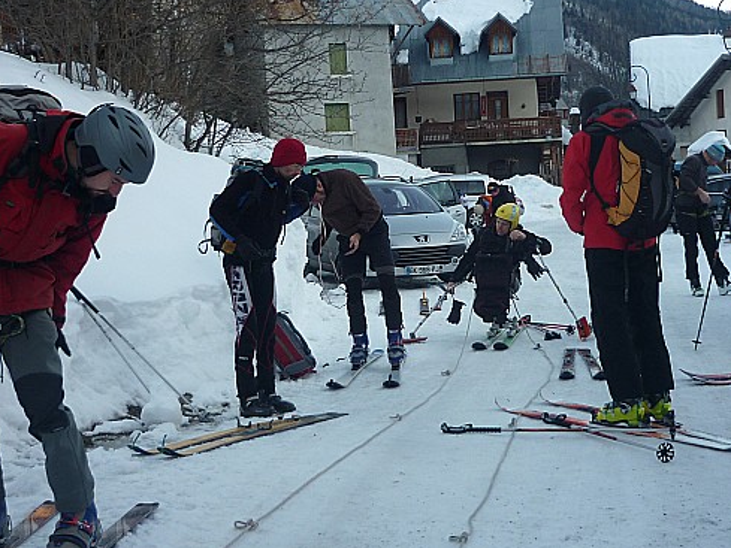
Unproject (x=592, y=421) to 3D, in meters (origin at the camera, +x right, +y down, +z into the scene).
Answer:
(1.38, 0.90, 6.19)

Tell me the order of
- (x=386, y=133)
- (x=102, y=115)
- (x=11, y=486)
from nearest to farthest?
(x=102, y=115), (x=11, y=486), (x=386, y=133)

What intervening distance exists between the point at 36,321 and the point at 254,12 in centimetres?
1844

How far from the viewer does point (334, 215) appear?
29.6ft

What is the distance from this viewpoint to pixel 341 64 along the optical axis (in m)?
48.3

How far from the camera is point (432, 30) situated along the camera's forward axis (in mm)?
54815

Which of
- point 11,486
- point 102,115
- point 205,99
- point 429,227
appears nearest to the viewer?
point 102,115

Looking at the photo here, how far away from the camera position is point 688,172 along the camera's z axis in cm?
1277

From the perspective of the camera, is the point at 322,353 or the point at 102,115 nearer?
the point at 102,115

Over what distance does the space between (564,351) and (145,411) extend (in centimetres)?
415

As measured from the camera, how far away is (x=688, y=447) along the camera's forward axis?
5.54m

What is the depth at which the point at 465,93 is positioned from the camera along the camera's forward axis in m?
56.1

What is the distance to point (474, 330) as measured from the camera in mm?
11438

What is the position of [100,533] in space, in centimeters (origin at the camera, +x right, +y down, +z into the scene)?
(-110, 108, 437)

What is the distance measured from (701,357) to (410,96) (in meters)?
49.2

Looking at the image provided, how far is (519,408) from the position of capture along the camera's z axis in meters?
6.96

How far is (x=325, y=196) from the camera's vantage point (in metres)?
8.54

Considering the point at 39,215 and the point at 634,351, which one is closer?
the point at 39,215

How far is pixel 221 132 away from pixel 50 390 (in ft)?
64.0

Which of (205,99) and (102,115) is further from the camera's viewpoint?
(205,99)

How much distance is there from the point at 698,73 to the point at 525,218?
144ft

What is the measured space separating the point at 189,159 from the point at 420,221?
3.65 m

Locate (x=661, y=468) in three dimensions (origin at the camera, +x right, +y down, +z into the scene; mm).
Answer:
(1502, 985, 5156)
